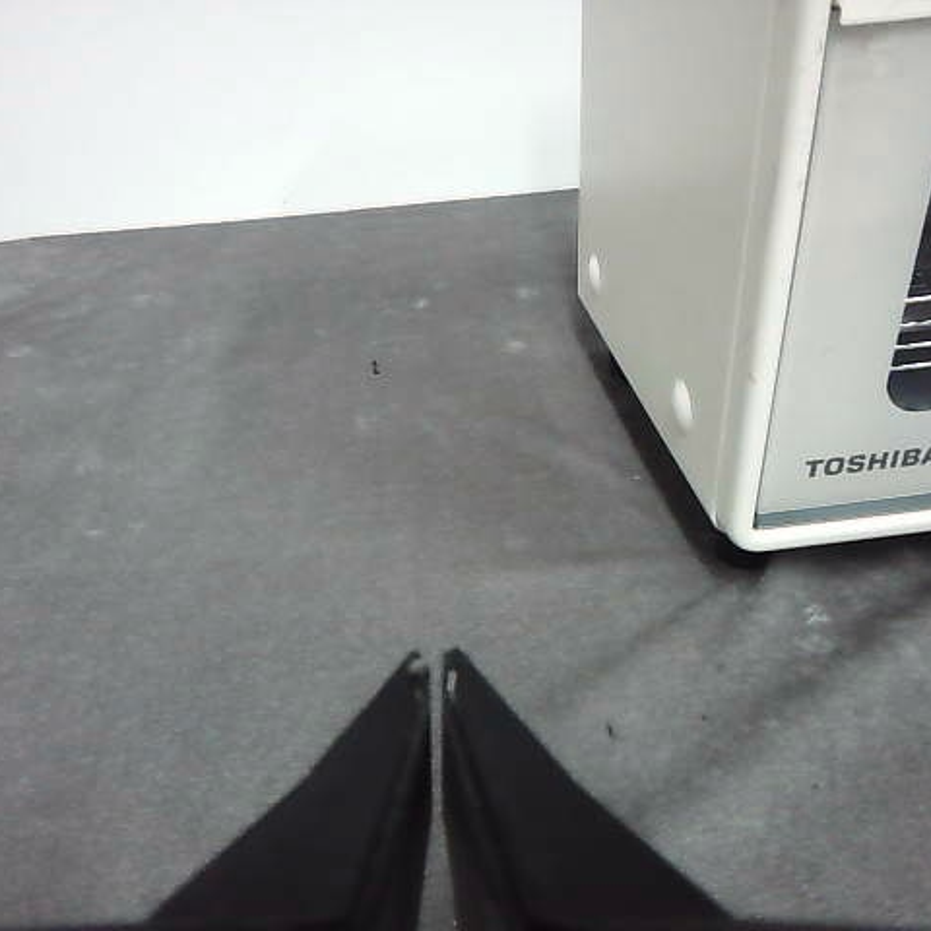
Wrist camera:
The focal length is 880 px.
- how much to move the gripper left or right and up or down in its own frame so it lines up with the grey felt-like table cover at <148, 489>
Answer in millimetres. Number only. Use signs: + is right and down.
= [-123, 69]
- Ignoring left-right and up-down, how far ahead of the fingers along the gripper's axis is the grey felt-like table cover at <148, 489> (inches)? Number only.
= 9.2
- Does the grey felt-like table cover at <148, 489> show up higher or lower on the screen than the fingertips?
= higher
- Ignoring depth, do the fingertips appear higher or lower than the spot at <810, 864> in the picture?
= higher
